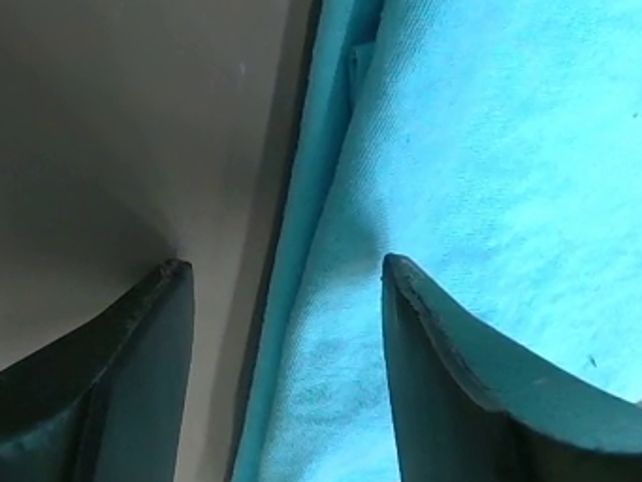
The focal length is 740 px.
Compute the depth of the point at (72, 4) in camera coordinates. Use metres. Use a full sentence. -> In this image, the depth of the point at (72, 4) is roughly 0.108 metres.
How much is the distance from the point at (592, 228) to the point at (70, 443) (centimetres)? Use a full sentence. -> The distance from the point at (592, 228) to the point at (70, 443) is 16.1 centimetres.
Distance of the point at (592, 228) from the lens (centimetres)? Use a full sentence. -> Relative to the camera, the point at (592, 228) sits at a depth of 19.8 centimetres.
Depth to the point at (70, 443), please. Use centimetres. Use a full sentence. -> The point at (70, 443) appears at a camera distance of 7.1 centimetres.
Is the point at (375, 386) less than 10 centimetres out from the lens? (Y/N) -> N
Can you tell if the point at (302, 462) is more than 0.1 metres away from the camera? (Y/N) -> Y
